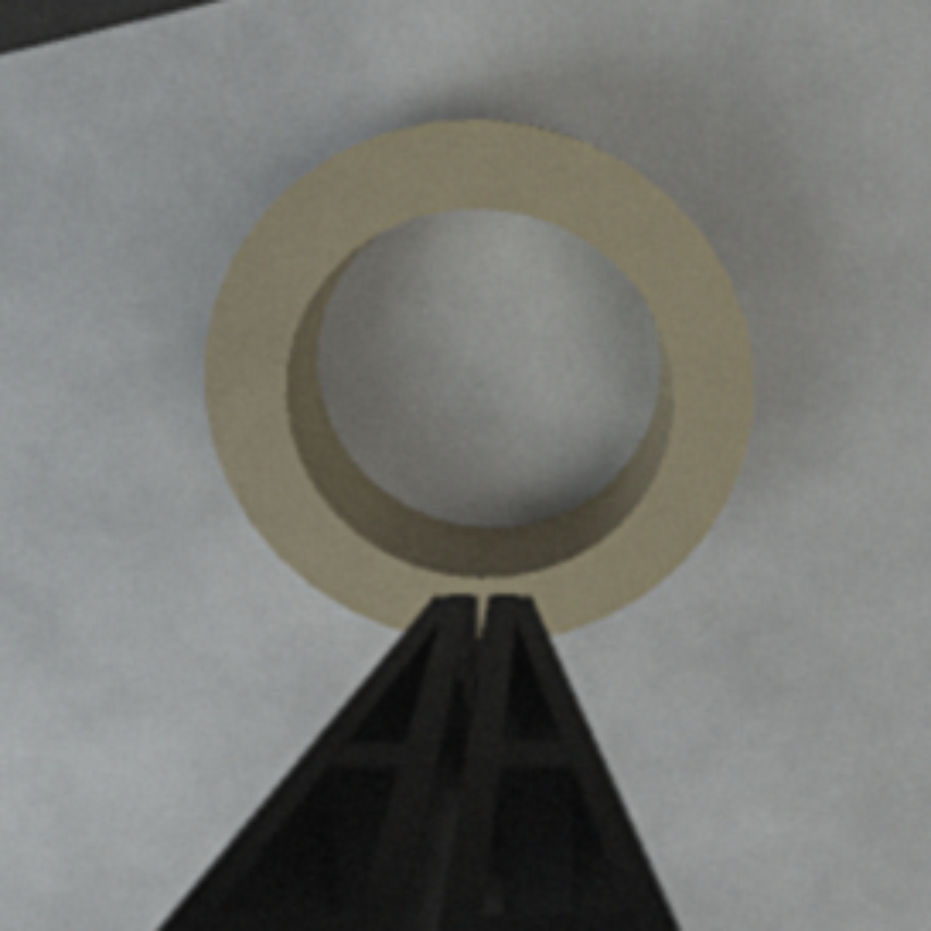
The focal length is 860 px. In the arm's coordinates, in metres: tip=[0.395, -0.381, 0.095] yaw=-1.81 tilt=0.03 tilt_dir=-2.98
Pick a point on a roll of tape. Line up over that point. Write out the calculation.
Roll of tape: at (376, 526)
Going straight down, the gripper lands at: (516, 412)
Gap right in the picture ≈ -0.030 m
Gap up in the picture ≈ -0.020 m
Picture right, in the arm's axes = (cos(yaw), sin(yaw)) = (cos(-1.81), sin(-1.81)) = (-0.237, -0.972)
Picture up, in the arm's axes = (-sin(yaw), cos(yaw)) = (0.972, -0.237)
Move = gap right × picture right + gap up × picture up = -0.030 × (-0.237, -0.972) + (-0.020) × (0.972, -0.237) = (-0.012, 0.034) m
Target = tip + move = (0.395, -0.381) + (-0.012, 0.034) = (0.383, -0.347) m
Distance to move = √((-0.012)² + 0.034²) = 0.036 m
Lined up to begin with (within 0.02 m)? 0.036 ≥ 0.02, so no
